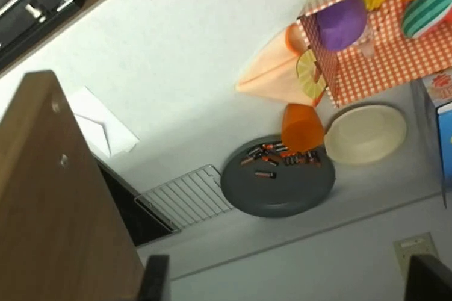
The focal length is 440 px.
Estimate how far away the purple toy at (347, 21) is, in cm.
62.5
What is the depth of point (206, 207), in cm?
112.7
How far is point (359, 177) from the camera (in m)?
1.002
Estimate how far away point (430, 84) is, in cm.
68.8
